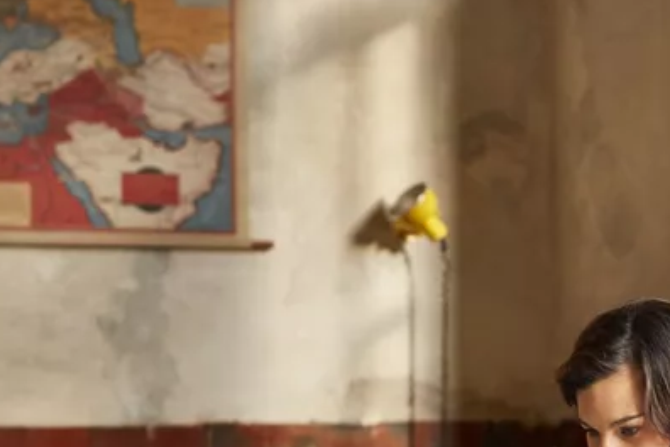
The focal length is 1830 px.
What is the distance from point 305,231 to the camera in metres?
6.13

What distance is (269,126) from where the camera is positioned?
20.1 feet

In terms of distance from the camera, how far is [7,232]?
5796 millimetres

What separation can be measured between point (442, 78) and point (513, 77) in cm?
26

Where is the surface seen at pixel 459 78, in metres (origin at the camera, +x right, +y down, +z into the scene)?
(0.43, -0.50, 6.35)

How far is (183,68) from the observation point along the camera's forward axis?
6.03m

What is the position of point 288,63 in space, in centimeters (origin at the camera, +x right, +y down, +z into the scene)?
(-15, -53, 617)

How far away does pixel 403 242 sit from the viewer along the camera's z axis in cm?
621

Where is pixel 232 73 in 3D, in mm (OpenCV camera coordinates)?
(-335, -491, 6071)

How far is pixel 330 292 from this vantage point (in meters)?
6.14

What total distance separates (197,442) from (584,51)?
186 centimetres

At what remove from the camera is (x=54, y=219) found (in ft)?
19.2

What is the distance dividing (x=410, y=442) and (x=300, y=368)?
1.51 feet

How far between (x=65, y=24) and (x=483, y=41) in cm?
145

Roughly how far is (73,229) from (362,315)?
3.32ft

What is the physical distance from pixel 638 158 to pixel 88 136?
5.85 feet

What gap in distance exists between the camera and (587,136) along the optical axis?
6.21m

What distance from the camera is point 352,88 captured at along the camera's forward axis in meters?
6.24
